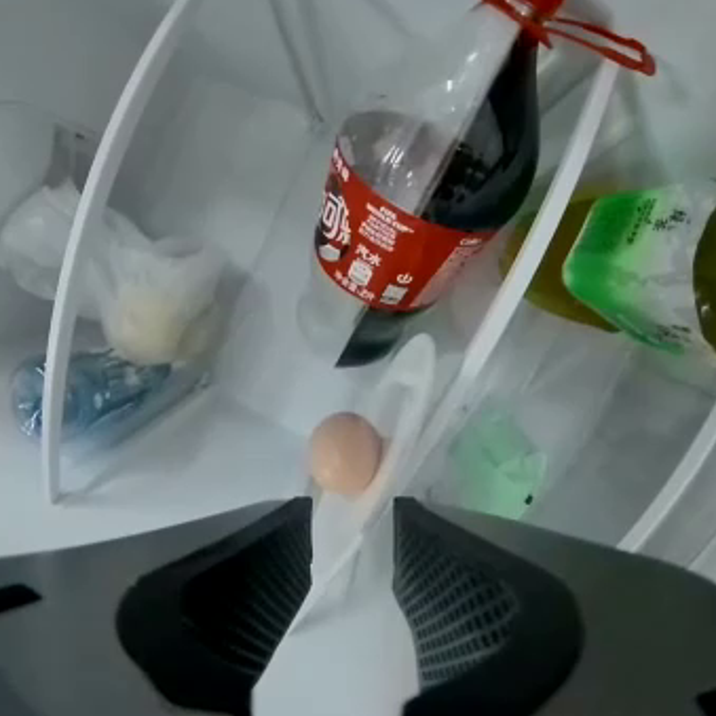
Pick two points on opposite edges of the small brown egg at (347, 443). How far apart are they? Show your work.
Actual span ≈ 4.3 cm
Edge pixels: (347, 412), (347, 495)
Apparent span = 495 − 412 = 83 px
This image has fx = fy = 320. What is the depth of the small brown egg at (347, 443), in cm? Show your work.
Depth = focal length × actual span / apparent span = 320 × 4.3 / 83 = 16.6 cm
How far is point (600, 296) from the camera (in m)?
0.17
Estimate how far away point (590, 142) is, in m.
0.10
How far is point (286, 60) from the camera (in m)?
0.23
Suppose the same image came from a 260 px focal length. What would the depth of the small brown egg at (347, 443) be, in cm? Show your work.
Depth = focal length × actual span / apparent span = 260 × 4.3 / 83 = 13.5 cm
